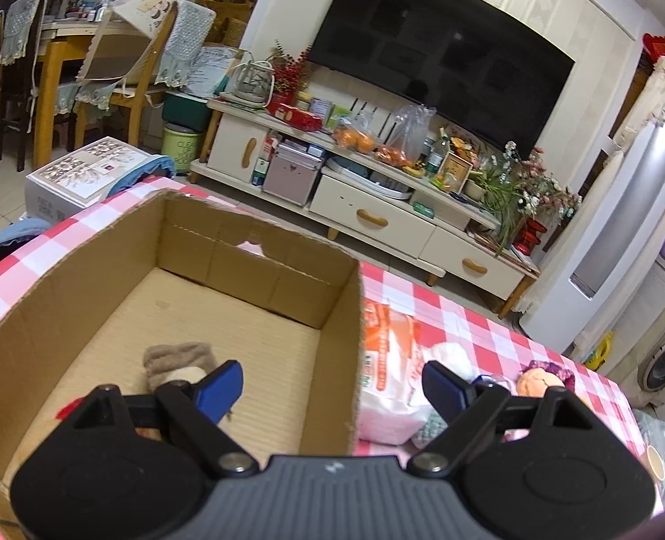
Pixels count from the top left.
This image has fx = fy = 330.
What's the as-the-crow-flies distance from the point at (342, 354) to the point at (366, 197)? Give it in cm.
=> They're about 121.6 centimeters apart.
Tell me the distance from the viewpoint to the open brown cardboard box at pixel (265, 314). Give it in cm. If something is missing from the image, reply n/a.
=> Roughly 35.1 centimeters from the viewpoint.
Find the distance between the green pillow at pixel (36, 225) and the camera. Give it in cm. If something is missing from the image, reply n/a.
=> n/a
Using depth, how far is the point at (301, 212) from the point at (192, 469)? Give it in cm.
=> About 144.7 centimeters.
